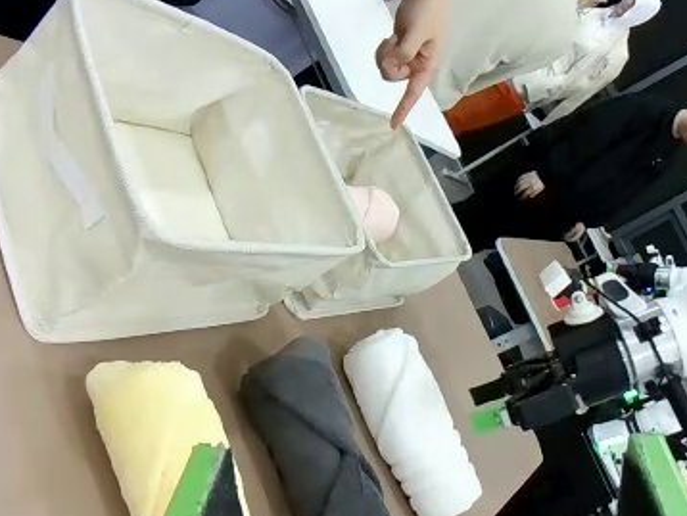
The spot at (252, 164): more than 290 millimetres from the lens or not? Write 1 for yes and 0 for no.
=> 1
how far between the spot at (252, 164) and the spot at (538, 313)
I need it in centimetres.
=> 154.1 centimetres
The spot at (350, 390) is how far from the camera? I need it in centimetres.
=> 72.5 centimetres
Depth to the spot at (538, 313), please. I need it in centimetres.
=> 202.8 centimetres
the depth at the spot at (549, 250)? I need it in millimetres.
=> 2460 millimetres
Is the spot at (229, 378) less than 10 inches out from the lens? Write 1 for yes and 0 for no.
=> 0
